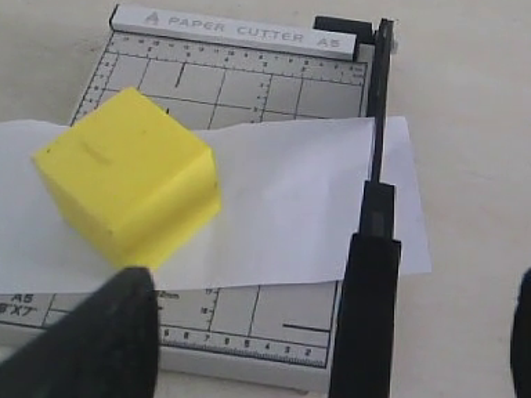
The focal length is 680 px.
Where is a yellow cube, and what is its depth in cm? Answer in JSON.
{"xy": [129, 176], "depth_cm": 32.2}
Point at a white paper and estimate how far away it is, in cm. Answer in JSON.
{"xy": [292, 176], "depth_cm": 39.3}
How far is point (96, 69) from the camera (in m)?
0.440
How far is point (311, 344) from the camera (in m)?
0.339
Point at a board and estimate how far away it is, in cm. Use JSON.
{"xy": [267, 335], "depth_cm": 34.1}
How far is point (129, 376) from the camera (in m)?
0.102
